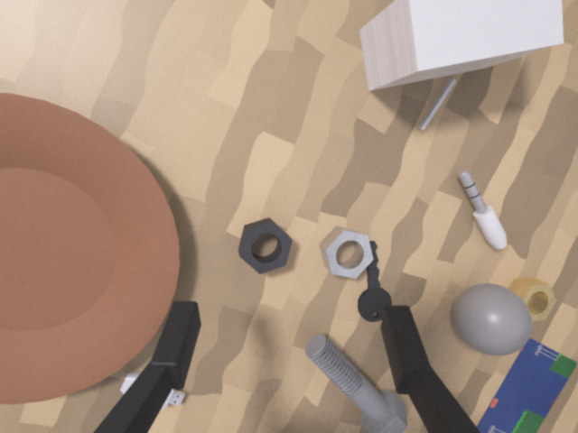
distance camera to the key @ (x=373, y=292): 21.9 centimeters
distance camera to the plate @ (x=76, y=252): 17.9 centimeters
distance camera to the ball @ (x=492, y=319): 20.0 centimeters
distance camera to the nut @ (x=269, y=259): 19.7 centimeters
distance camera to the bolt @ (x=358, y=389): 21.0 centimeters
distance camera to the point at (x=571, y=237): 24.9 centimeters
